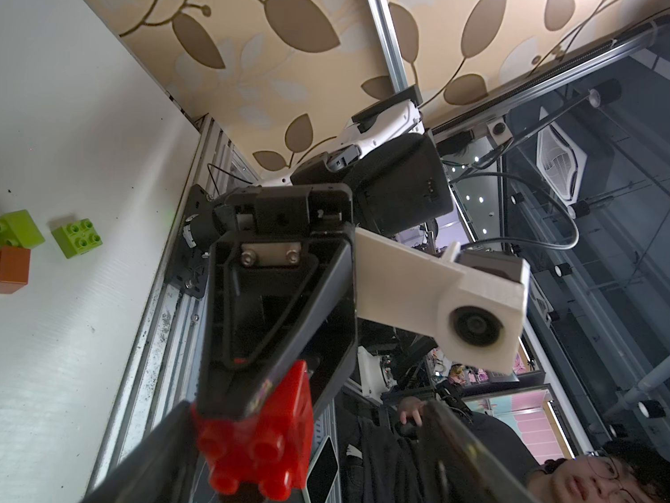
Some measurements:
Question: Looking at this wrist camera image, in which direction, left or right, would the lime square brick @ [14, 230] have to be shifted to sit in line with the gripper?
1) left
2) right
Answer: 2) right

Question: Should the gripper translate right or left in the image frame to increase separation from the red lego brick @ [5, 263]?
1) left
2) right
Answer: 2) right

